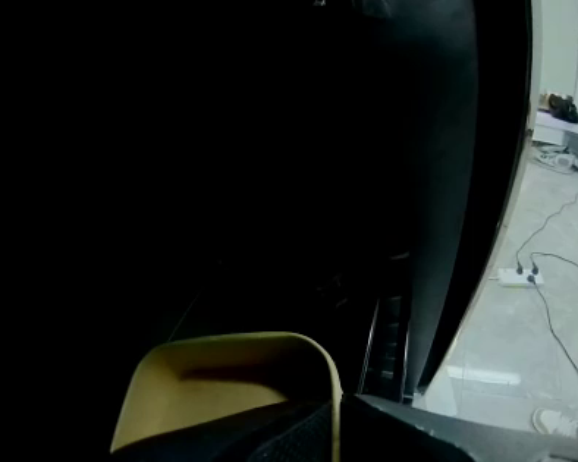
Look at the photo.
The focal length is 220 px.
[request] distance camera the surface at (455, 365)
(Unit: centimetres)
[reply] Approximately 49.7cm.
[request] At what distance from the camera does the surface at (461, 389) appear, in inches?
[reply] Roughly 16.9in.
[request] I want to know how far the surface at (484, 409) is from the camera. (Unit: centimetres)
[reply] Roughly 34.3cm.
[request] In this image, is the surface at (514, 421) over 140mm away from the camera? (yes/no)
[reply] Yes
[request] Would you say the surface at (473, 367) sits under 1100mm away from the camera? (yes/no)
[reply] Yes
